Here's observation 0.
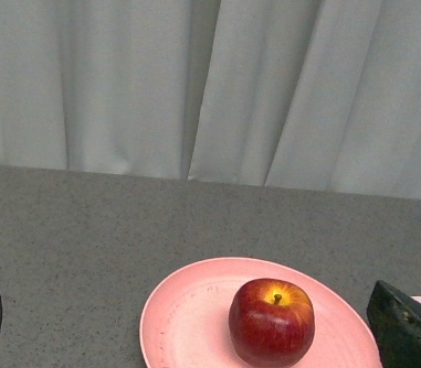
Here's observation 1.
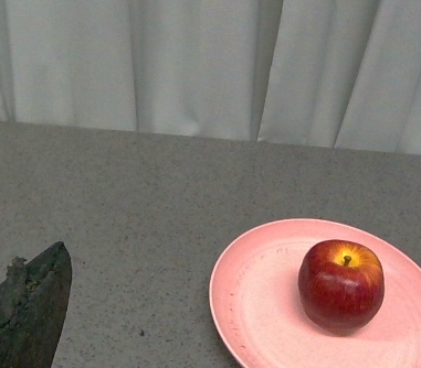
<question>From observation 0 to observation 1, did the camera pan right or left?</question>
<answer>left</answer>
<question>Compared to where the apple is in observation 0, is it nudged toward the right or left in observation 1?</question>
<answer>right</answer>
